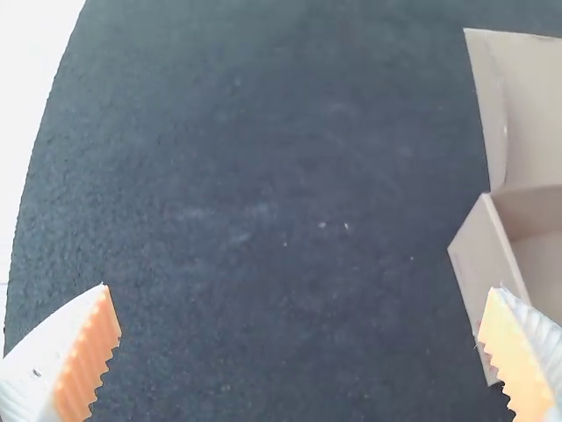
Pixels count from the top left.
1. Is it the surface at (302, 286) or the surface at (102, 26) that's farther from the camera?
The surface at (102, 26)
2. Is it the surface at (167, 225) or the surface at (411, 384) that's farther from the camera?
The surface at (167, 225)
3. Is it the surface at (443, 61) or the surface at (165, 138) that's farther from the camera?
The surface at (443, 61)
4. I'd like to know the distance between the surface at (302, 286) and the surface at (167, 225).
~124 mm
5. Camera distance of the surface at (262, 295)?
~370 mm
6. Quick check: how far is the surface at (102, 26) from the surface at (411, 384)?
~549 mm
